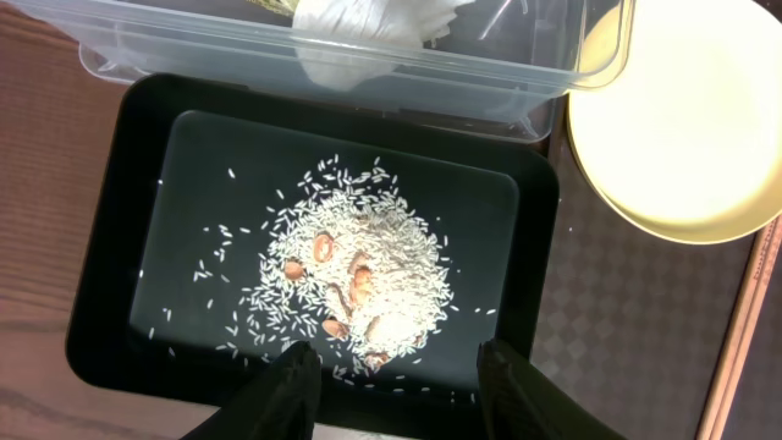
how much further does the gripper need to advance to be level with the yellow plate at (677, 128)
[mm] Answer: It's 221 millimeters.
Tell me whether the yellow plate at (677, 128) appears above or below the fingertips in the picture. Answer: The yellow plate at (677, 128) appears above the fingertips in the picture.
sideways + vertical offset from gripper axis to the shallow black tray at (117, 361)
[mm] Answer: The gripper should go 175 millimeters left and 117 millimeters down.
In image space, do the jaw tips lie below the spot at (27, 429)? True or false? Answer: False.
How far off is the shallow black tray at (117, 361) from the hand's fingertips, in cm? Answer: About 23.9 centimeters.
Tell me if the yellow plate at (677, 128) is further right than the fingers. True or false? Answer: true
